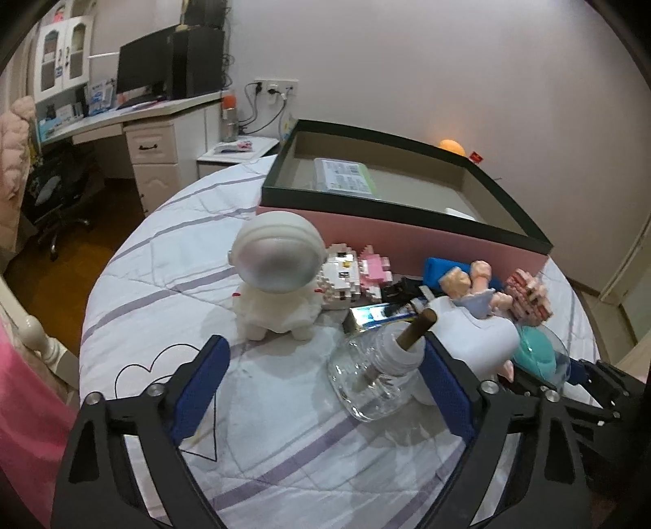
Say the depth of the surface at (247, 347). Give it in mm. 131 millimetres
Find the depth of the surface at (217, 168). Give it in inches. 39.8 inches
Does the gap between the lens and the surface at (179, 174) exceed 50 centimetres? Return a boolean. true
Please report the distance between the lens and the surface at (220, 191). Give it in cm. 24.7 centimetres
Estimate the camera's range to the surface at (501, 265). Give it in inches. 7.2 inches
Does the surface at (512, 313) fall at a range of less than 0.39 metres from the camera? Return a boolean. true
